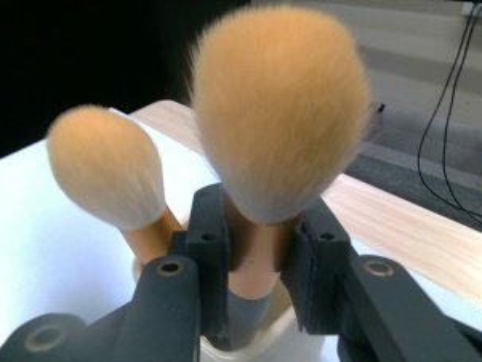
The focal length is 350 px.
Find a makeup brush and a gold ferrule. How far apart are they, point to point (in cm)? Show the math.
Makeup brush: pixel (103, 154), depth ~ 13.3 cm
Gold ferrule: pixel (148, 241), depth ~ 15.1 cm
Gap in the image plane ~ 3.8 cm
Depth gap = 15.1 - 13.3 = 1.8 cm
Straight-line distance = sqrt(gap in the image plane**2 + depth gap**2) = sqrt(3.8**2 + 1.8**2) = 4.2 cm
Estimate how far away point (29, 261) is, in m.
0.320
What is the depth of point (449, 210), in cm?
124.7
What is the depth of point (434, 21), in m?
1.076
